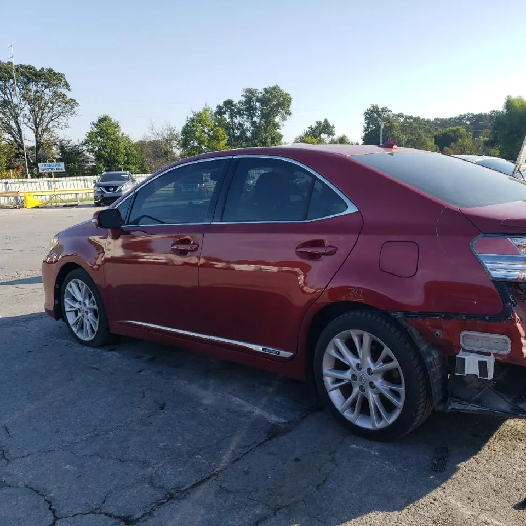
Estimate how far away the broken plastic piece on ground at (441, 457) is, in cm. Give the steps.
Edge pixels: (442, 446), (437, 472)
Physical size ≈ 14.8 cm
Size in the image = √((442 - 437)² + (472 - 446)²) = 26 px
Focal length ≈ 530 px
Depth = focal length × physical size / size in the image = 530 × 14.8 / 26 = 301.7 cm
